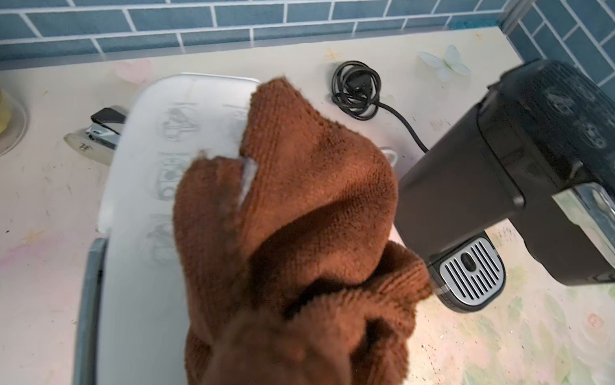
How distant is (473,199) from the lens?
0.879ft

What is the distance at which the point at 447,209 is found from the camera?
304 millimetres

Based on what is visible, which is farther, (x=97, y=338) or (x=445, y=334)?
(x=445, y=334)

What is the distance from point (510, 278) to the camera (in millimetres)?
402

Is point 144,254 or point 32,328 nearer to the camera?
point 144,254

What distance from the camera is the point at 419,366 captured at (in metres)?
0.34

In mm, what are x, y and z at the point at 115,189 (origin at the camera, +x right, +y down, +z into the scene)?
(-93, -1, 142)

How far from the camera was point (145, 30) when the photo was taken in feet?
1.48

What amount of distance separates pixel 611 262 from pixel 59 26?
649mm

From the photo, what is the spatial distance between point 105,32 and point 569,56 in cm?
87.8

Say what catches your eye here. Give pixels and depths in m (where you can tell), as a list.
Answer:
- white lid [145,193]: 0.139 m
- brown cloth [297,214]

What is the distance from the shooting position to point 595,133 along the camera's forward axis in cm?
18.9

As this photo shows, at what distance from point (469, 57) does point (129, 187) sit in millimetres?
683

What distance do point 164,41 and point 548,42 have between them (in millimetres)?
794

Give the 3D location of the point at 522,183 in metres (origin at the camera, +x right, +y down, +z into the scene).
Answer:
(0.177, -0.006, 0.211)

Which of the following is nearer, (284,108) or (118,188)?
(284,108)

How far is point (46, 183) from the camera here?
371 mm

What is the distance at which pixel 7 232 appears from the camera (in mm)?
344
